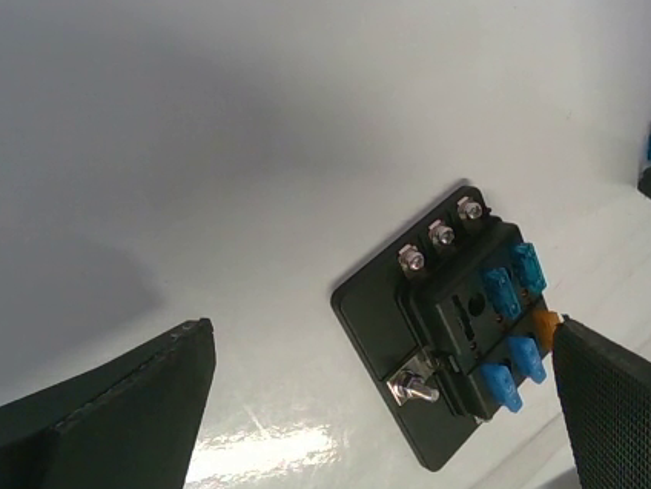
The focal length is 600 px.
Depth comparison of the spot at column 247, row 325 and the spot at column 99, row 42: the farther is the spot at column 247, row 325.
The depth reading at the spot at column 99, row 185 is 158 millimeters.
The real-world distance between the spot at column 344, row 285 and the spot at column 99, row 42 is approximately 96 millimeters.
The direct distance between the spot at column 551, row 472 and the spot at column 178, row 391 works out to 210 millimeters.
